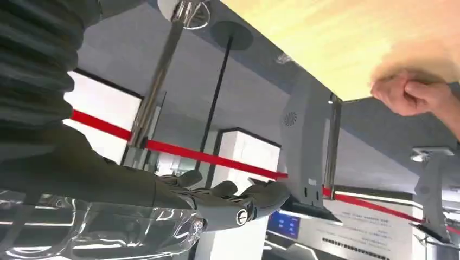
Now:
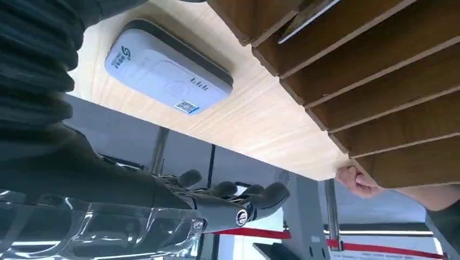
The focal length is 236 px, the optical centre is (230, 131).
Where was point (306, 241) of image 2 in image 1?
[302, 181]
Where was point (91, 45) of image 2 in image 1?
out of view
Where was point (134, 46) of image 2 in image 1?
out of view
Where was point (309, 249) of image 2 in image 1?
[304, 190]
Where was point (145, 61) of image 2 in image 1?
out of view
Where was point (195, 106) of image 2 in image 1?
out of view
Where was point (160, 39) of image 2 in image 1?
out of view
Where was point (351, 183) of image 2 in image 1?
[397, 92]
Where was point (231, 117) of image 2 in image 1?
out of view
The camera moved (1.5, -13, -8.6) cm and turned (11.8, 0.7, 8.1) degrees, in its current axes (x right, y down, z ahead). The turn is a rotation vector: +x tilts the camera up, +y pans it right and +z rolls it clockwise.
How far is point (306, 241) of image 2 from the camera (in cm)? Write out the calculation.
In image 1: (302, 181)
Lens distortion: small
Without the rotation = (302, 181) rotated by (-11.8, -0.7, -8.1) degrees = (314, 223)
Disparity in y = 223 - 241 = -18 px
Pixels from centre = 223 - 131 = 92 px
Depth = (focal length · move down - pixels from centre · move ahead) / disparity = (236 · (-13) - 92 · (-8.6)) / (-18) = (-3068 - (-791.2)) / (-18) = -2276.8 / (-18) = 126.5 cm
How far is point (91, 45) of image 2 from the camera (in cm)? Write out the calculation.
In image 1: out of view, so can't triangulate
Estimated depth ≈ 25.3 cm
